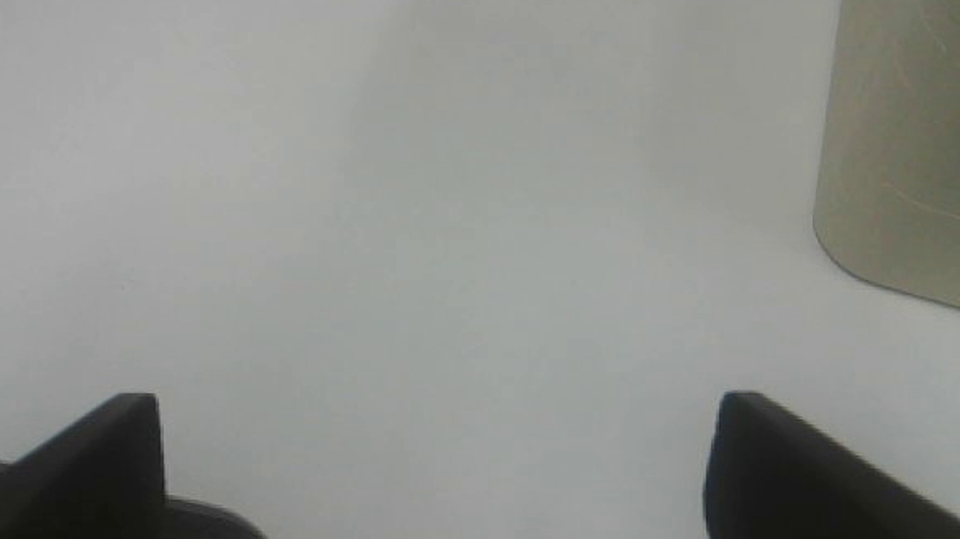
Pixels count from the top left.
the beige container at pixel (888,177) approach-axis distance ahead of gripper (centimetres): 22.9
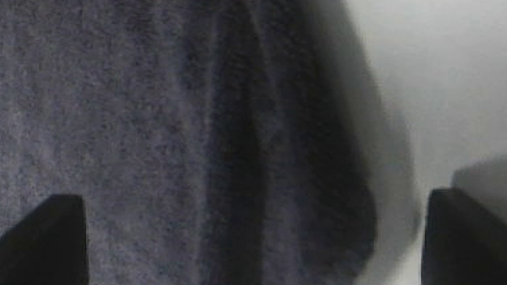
the towel at pixel (102,45) approach-axis distance ahead of gripper (centimetres): 8.8
